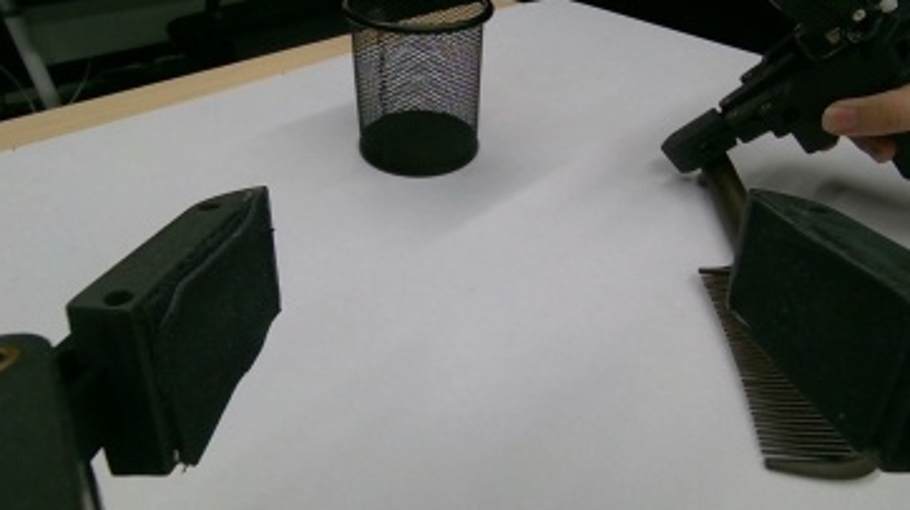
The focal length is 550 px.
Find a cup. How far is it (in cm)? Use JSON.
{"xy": [416, 104], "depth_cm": 32.6}
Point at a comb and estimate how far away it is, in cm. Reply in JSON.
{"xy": [805, 448], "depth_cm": 21.4}
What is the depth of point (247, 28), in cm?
118.1
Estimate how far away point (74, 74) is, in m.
1.709
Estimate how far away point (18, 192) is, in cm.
32.5
